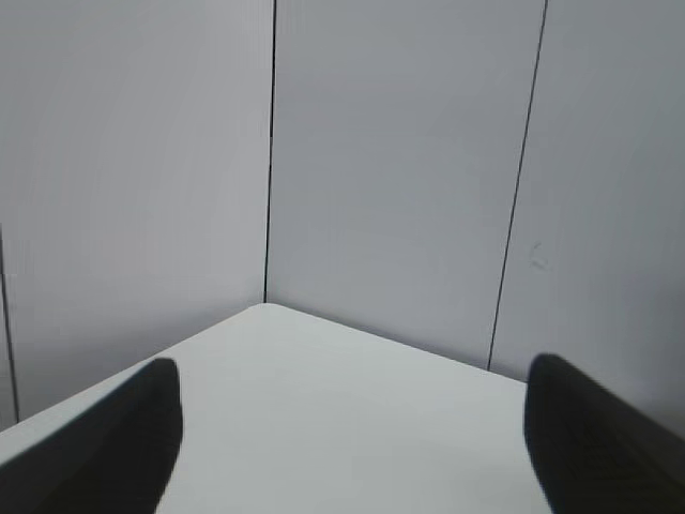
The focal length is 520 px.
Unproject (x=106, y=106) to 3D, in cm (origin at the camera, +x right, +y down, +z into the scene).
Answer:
(-26.4, -14.9, 59.3)

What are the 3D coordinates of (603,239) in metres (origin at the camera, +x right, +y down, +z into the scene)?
(0.300, 0.000, 0.611)

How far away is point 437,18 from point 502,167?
0.657 feet

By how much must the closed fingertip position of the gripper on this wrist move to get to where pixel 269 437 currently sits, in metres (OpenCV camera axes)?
(-0.077, 0.165, 0.415)

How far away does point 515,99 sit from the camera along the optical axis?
2.055ft

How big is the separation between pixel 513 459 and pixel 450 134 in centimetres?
38.4

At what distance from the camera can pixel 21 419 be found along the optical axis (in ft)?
1.957

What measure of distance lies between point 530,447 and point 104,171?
597 millimetres

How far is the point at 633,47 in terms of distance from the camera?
1.835 ft

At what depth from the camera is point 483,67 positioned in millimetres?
638

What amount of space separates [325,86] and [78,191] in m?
0.352

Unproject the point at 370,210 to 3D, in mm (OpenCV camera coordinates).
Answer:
(41, -42, 750)

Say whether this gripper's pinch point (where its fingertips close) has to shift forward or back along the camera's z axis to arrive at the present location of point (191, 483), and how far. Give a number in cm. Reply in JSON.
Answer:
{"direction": "forward", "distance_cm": 34.7}

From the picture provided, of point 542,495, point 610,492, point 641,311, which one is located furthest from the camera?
point 641,311

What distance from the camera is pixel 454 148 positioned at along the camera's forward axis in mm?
674

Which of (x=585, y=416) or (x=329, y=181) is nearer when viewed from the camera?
(x=585, y=416)

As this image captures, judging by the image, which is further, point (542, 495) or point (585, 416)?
point (542, 495)

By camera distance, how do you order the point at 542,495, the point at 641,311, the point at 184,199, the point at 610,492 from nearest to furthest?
the point at 610,492
the point at 542,495
the point at 641,311
the point at 184,199

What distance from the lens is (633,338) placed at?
0.617 meters

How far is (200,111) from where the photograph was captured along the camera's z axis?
70.3cm

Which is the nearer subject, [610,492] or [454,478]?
[610,492]

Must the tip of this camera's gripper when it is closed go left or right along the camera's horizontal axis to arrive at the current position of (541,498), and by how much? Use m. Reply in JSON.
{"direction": "right", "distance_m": 0.178}

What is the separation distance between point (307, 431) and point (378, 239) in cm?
29.9

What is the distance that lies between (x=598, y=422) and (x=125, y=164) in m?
0.630

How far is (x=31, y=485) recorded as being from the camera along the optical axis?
0.239 ft

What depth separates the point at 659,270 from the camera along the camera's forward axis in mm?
591

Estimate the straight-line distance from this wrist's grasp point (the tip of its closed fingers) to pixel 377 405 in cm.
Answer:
50.7
